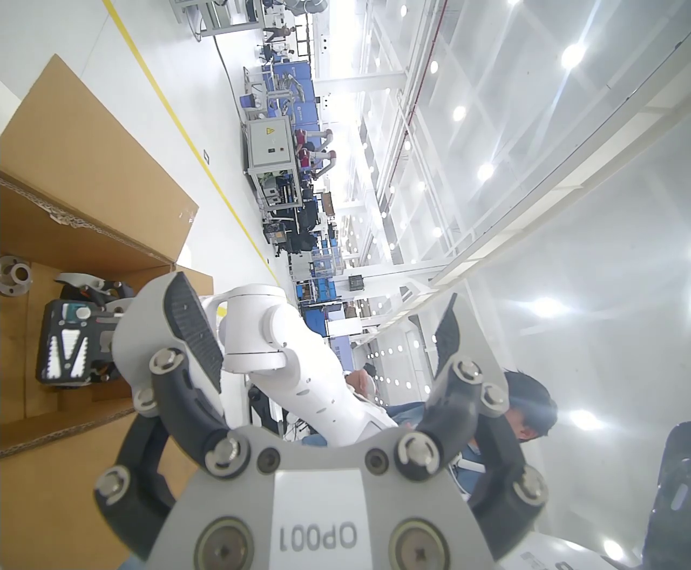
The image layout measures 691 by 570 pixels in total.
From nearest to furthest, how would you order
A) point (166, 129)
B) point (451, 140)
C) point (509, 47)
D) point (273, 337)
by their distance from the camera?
point (273, 337)
point (166, 129)
point (509, 47)
point (451, 140)

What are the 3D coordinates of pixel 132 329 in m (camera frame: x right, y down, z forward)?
(-0.070, 0.016, 0.089)

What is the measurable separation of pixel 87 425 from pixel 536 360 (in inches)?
185.58

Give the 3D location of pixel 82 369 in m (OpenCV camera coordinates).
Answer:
(-0.287, 0.100, 0.282)

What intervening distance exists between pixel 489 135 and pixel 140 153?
5030mm

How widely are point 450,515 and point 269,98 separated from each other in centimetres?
555.9

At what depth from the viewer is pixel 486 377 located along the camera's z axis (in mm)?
88

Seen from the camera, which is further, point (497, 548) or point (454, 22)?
point (454, 22)

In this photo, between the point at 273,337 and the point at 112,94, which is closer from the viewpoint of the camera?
the point at 273,337

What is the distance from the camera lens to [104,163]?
10.38 inches

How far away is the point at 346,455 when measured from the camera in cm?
6.6

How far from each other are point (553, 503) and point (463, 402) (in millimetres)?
5498

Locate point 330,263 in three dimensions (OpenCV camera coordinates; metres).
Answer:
(0.019, -0.495, 6.427)

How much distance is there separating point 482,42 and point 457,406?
236.90 inches

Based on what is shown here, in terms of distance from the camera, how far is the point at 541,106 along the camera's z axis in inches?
113.60

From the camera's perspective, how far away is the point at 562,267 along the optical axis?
2963 millimetres

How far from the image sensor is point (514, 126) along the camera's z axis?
11.187ft

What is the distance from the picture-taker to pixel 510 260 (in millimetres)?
3871

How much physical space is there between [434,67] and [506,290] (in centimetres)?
459.9

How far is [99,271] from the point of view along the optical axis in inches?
13.78

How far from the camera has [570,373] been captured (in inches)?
118.33

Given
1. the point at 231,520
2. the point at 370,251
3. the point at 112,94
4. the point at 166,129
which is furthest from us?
the point at 370,251

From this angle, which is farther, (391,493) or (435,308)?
(435,308)
